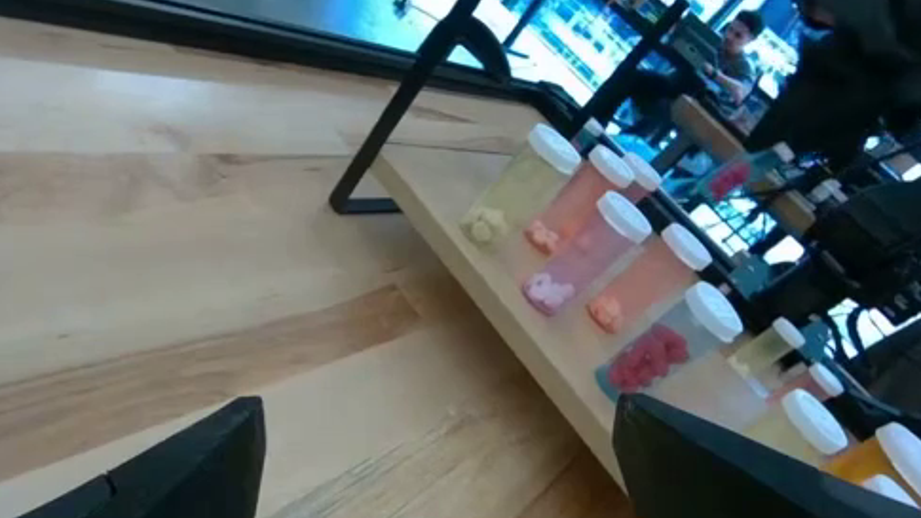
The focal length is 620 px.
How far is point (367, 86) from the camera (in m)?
0.477
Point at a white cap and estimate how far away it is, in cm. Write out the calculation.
Position in the image: (709, 304)
Edge pixels: (691, 288), (738, 335)
Span in the image = sqrt((738 - 691)**2 + (335 - 288)**2) = 66 px
Real span ~ 2.6 cm
Distance from the camera = focal length * real span / span in the image = 620 * 2.6 / 66 = 24.4 cm
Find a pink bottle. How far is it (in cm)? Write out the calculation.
Position in the image: (616, 232)
Edge pixels: (535, 306), (634, 207)
Span in the image = sqrt((634 - 535)**2 + (306 - 207)**2) = 140 px
Real span ~ 6.4 cm
Distance from the camera = focal length * real span / span in the image = 620 * 6.4 / 140 = 28.3 cm
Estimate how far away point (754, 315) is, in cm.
63.2
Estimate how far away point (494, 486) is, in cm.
26.8
